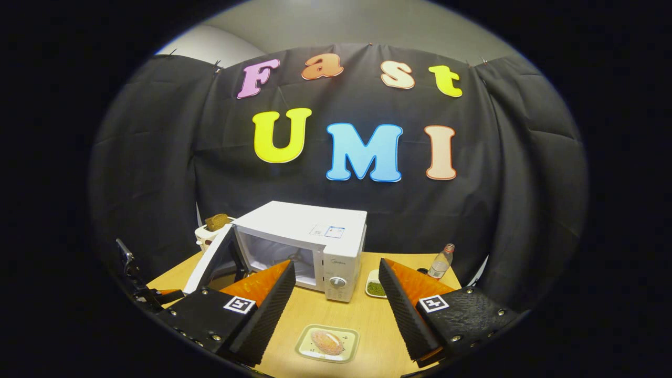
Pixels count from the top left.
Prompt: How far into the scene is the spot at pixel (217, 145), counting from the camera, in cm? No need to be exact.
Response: 80 cm

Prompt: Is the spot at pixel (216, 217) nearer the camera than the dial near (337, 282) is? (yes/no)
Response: no

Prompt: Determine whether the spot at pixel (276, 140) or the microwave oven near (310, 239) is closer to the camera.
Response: the microwave oven near (310, 239)

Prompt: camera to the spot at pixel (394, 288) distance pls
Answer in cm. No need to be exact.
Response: 10 cm

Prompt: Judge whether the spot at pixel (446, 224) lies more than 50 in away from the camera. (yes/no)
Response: no

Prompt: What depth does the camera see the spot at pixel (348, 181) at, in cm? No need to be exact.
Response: 77 cm

